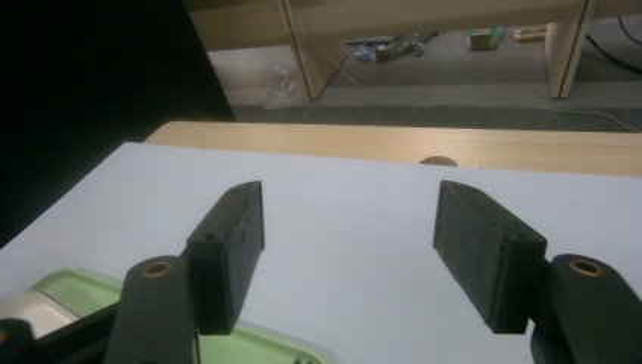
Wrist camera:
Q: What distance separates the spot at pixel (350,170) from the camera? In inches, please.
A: 15.5 in
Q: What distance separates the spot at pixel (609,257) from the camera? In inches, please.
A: 9.9 in
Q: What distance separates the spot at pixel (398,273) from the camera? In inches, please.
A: 11.2 in
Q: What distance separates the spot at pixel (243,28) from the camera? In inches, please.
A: 72.6 in
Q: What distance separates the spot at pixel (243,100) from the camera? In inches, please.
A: 86.2 in
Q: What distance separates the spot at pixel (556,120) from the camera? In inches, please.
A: 55.6 in
